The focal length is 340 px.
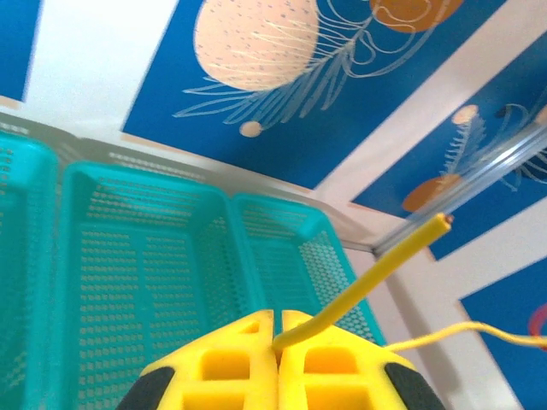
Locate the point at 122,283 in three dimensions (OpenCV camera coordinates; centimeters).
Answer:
(-22.7, 11.8, 50.0)

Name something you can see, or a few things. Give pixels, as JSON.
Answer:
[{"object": "cable", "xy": [376, 269]}]

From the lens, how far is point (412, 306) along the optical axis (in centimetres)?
95.1

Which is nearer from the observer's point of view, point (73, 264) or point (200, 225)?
point (73, 264)

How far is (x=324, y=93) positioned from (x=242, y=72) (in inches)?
5.75

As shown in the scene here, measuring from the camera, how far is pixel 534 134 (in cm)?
77.2

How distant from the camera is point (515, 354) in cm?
74.5

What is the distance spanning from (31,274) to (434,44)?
641mm

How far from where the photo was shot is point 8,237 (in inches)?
17.60

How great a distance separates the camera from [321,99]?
1.854ft

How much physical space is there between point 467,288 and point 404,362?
0.93 metres

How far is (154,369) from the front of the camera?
0.209 ft

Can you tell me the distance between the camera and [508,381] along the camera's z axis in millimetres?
746

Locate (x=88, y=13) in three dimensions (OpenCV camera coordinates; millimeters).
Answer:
(-214, -221, 384)

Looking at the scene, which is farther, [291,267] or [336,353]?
[291,267]

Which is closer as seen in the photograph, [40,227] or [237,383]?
[237,383]

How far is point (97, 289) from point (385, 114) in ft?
1.85

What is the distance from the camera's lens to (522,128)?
769 mm
